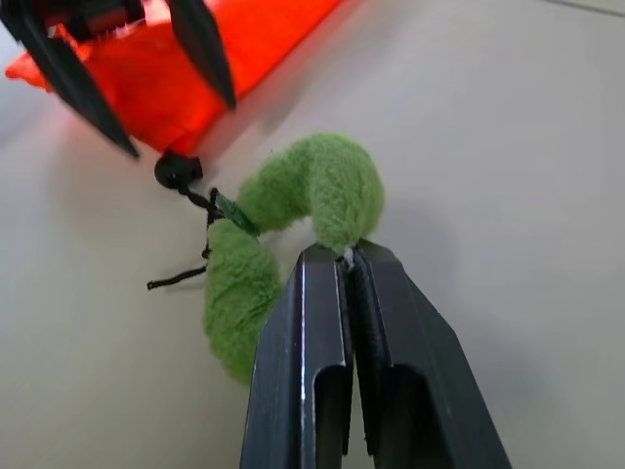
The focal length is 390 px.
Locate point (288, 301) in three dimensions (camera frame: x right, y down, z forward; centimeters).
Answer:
(-0.3, 1.2, 7.0)

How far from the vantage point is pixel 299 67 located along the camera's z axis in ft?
0.729

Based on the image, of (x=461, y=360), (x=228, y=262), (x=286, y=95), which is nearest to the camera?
(x=461, y=360)

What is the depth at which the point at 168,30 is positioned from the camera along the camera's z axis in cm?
18.8

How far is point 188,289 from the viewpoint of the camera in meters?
0.150

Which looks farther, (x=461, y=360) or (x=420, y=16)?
(x=420, y=16)

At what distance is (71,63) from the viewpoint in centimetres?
15.1

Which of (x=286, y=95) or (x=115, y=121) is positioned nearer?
(x=115, y=121)

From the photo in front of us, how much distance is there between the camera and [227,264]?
10.6 centimetres

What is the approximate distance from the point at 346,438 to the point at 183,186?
14.5 centimetres

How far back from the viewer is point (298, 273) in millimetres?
76

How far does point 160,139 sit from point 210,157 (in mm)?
25

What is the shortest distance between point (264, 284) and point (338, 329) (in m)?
0.043

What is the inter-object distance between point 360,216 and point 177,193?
0.119m

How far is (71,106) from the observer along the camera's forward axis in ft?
0.505

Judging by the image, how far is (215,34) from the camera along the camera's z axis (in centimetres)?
17.4

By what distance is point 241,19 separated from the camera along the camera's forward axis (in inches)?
8.37

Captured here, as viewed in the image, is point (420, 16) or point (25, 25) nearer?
point (25, 25)

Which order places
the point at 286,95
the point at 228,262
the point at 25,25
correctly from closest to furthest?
the point at 228,262 → the point at 25,25 → the point at 286,95

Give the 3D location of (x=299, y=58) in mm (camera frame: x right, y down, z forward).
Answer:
(-5, -104, 227)

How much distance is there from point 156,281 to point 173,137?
0.247ft

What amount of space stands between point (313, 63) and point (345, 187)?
5.92 inches

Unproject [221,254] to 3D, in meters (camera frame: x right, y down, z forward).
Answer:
(-0.024, 0.006, 0.109)
